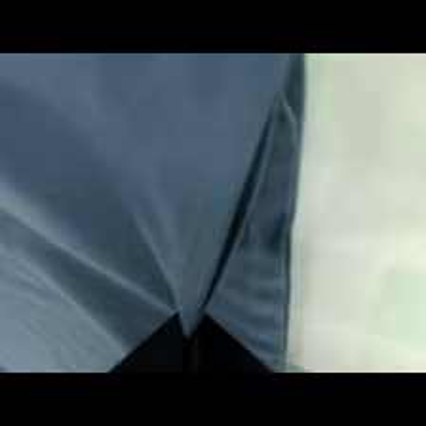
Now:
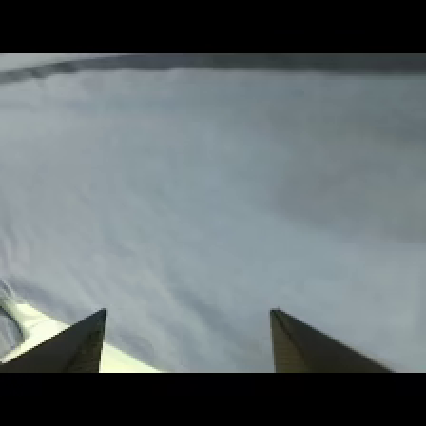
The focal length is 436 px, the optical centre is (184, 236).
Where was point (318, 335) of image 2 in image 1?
on the gripper
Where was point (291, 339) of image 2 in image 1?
on the gripper
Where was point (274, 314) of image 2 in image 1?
on the gripper
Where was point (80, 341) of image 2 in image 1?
on the gripper
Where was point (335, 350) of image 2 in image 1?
on the gripper
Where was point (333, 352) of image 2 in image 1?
on the gripper
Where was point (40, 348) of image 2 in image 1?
on the gripper
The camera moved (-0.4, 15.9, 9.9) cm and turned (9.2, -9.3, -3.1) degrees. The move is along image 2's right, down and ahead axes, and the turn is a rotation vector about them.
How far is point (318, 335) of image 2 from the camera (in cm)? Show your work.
Match in image 1: it moves with the camera, so can't triangulate
Depth by eye ≈ 16.3 cm
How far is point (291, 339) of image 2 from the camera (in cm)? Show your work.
Match in image 1: it moves with the camera, so can't triangulate
Depth by eye ≈ 16.6 cm
